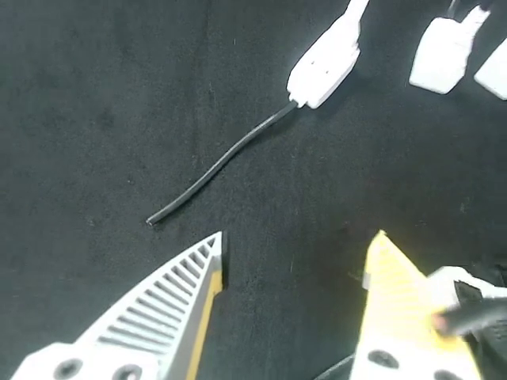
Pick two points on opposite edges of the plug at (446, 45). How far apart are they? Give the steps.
Real span ~ 3.4 cm
Edges: (423, 36), (468, 55)
Span in pixels = sqrt((468 - 423)**2 + (55 - 36)**2) = 49 px
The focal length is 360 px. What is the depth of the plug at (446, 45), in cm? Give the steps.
Distance = focal length * real span / span in pixels = 360 * 3.4 / 49 = 25.0 cm
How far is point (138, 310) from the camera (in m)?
0.09
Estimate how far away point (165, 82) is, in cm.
25.5
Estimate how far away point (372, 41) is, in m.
0.27
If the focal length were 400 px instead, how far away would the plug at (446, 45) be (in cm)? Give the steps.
Distance = focal length * real span / span in pixels = 400 * 3.4 / 49 = 27.8 cm
